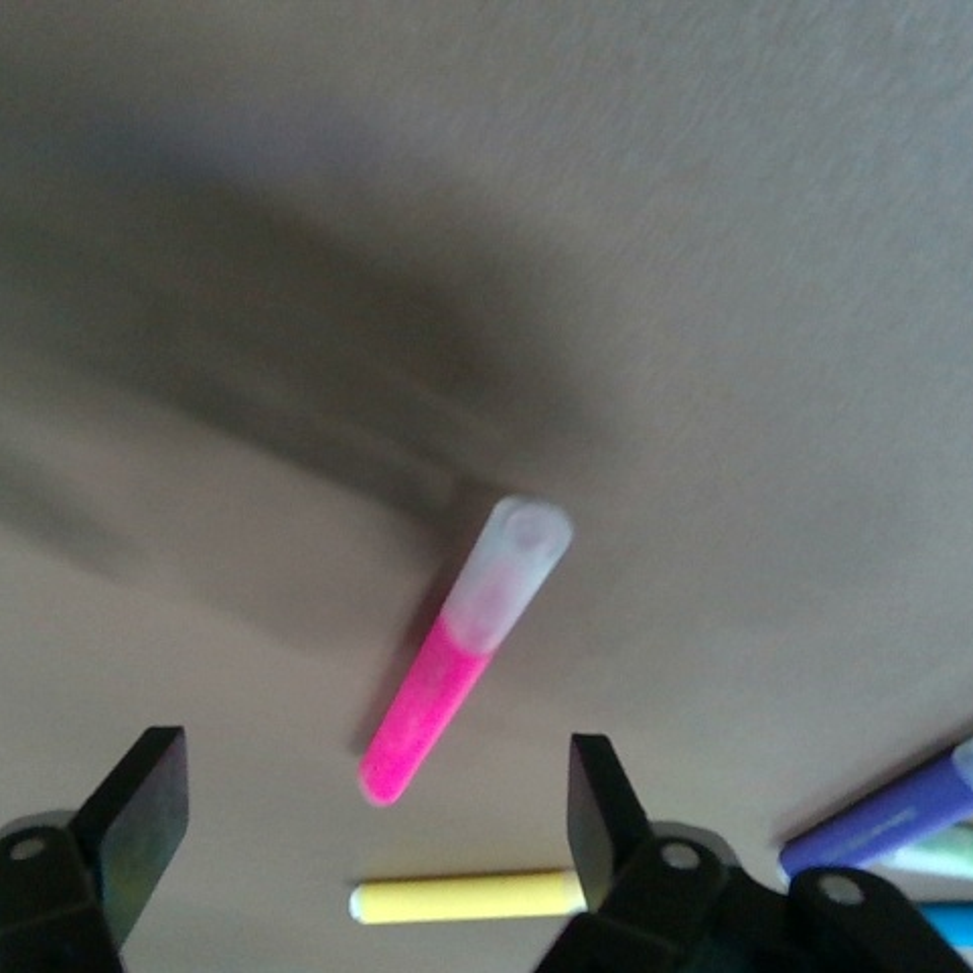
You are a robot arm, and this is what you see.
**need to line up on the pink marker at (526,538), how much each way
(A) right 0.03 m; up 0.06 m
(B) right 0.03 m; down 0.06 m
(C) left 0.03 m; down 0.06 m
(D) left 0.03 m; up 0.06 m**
A

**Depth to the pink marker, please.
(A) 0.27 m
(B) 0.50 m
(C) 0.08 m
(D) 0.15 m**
D

